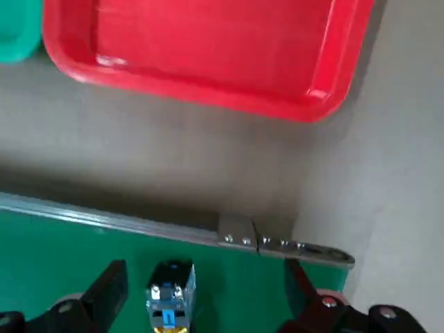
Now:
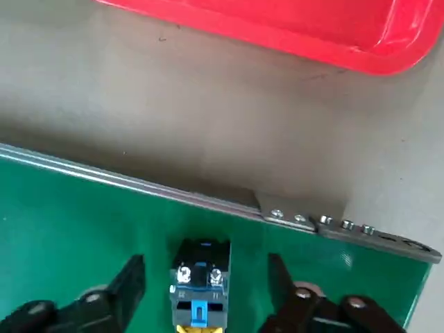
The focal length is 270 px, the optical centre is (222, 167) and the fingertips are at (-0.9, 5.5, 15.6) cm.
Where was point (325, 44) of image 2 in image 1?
[263, 101]
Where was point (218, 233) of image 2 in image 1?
[184, 256]
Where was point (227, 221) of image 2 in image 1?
[190, 247]
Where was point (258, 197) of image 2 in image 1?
[219, 222]
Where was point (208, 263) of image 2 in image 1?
[172, 283]
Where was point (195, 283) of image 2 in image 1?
[164, 298]
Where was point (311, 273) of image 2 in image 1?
[257, 283]
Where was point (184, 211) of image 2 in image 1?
[157, 241]
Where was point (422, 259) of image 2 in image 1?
[340, 267]
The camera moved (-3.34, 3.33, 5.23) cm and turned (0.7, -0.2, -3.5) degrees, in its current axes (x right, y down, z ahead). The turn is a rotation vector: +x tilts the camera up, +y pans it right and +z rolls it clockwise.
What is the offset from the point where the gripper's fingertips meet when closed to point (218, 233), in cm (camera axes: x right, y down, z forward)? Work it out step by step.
Same point in image 1: (184, 256)
Lens distortion: small
Without the rotation = (184, 256) rotated by (-0.7, 0.2, 3.5) degrees = (179, 257)
Disparity in x = 179 − 218 = -39 px
Pixels from centre = 179 − 222 = -43 px
Depth = (focal length × move right − pixels from centre × move ahead) / disparity = (270 × (-3.34) − (-43) × 5.23) / (-39) = (-901.8 − (-224.89)) / (-39) = -676.91 / (-39) = 17.4 cm
Right of the camera = (x − centre x) × depth / focal length = (218 − 222) × 17.4 / 270 = -0.3 cm
Down from the camera = (y − centre y) × depth / focal length = (233 − 167) × 17.4 / 270 = 4.3 cm
Offset = (right, down, depth) − fingertips = (-0.3, 4.3, 17.4) − (-0.9, 5.5, 15.6) = (0.6, -1.2, 1.8) cm
Between the fingers? no
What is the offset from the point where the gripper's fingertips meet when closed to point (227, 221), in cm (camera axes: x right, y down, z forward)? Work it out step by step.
Same point in image 1: (190, 247)
Lens distortion: small
Without the rotation = (190, 247) rotated by (-0.7, 0.2, 3.5) degrees = (186, 248)
Disparity in x = 186 − 227 = -41 px
Pixels from centre = 186 − 222 = -36 px
Depth = (focal length × move right − pixels from centre × move ahead) / disparity = (270 × (-3.34) − (-36) × 5.23) / (-41) = (-901.8 − (-188.28)) / (-41) = -713.52 / (-41) = 17.4 cm
Right of the camera = (x − centre x) × depth / focal length = (227 − 222) × 17.4 / 270 = 0.3 cm
Down from the camera = (y − centre y) × depth / focal length = (221 − 167) × 17.4 / 270 = 3.5 cm
Offset = (right, down, depth) − fingertips = (0.3, 3.5, 17.4) − (-0.9, 5.5, 15.6) = (1.2, -2.0, 1.8) cm
Between the fingers? no
